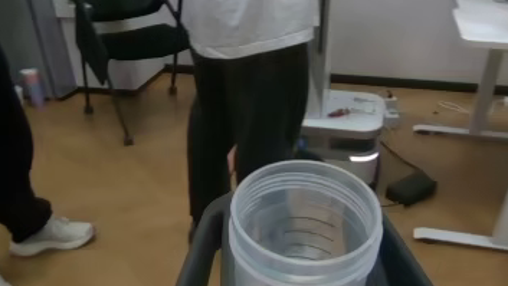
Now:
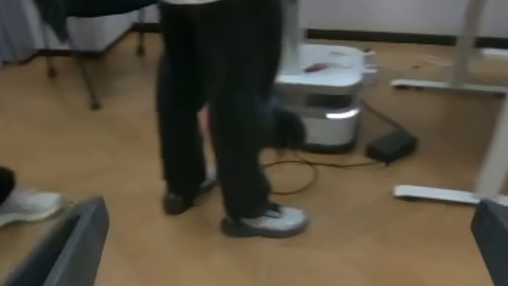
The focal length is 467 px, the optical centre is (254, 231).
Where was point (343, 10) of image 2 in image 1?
[366, 57]
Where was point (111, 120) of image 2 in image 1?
[143, 155]
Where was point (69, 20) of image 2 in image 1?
[110, 63]
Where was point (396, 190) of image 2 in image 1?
[415, 232]
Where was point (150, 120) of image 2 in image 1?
[179, 156]
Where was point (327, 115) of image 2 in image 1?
[350, 158]
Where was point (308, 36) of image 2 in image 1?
[333, 81]
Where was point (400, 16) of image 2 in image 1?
[422, 64]
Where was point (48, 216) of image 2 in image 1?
[79, 245]
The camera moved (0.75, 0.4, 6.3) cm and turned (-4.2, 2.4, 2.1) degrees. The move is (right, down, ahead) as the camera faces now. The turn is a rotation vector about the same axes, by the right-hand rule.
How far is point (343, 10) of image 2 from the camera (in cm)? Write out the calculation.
Same point in image 1: (366, 57)
Lens distortion: small
With the camera's turn undone = (366, 57) rotated by (4.2, -2.4, -2.1) degrees = (341, 15)
Shift in y = 15 - 10 = 5 px, too small to triangulate
Depth by eye ≈ 289.1 cm
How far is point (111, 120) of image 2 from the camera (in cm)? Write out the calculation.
Same point in image 1: (143, 155)
Lens distortion: small
With the camera's turn undone = (143, 155) rotated by (4.2, -2.4, -2.1) degrees = (117, 123)
Shift in x = 117 - 111 = 6 px, too small to triangulate
Depth by eye ≈ 212.7 cm
